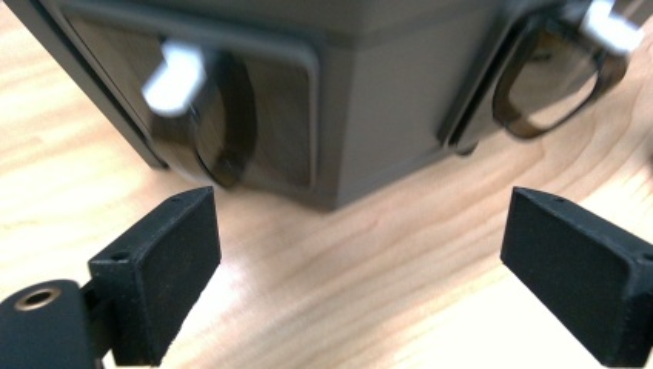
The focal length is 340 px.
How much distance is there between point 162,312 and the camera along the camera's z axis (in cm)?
6.9

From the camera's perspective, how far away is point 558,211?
0.076 meters

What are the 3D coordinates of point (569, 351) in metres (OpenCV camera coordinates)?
(0.127, 0.087, 0.173)

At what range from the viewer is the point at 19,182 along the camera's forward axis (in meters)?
0.220

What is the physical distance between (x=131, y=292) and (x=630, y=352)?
0.094 metres

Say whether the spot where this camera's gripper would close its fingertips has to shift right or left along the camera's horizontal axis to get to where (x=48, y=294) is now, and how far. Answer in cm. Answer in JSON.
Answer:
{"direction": "left", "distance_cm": 5.9}

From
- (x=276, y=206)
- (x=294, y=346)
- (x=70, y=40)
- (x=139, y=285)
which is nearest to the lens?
(x=139, y=285)

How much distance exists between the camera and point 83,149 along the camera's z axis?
0.234 m

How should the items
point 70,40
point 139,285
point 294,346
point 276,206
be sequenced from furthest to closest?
point 276,206
point 294,346
point 70,40
point 139,285

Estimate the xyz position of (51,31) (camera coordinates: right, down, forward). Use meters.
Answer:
(-0.101, -0.057, 0.122)

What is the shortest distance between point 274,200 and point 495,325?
0.145 metres

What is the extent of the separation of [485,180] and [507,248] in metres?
0.146

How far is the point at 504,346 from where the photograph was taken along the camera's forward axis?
0.571ft

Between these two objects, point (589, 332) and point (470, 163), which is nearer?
point (589, 332)

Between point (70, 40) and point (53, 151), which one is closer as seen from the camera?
point (70, 40)

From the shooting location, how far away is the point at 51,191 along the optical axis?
0.712ft

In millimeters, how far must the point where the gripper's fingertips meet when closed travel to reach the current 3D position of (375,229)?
98

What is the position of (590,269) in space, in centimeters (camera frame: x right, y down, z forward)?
(5.4, 1.7, 6.7)

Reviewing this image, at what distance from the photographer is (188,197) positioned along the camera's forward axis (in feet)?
0.282

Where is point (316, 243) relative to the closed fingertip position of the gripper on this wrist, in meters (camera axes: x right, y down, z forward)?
(-0.016, 0.028, 0.089)

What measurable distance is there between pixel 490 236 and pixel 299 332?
128 millimetres

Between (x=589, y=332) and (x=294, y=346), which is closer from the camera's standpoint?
(x=589, y=332)

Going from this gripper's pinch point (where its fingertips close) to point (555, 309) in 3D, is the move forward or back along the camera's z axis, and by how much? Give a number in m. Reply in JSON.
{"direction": "back", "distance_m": 0.035}

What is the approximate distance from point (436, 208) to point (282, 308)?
4.45 inches

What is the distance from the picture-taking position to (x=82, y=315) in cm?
5.3

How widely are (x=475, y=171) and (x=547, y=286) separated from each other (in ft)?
0.529

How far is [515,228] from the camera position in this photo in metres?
0.090
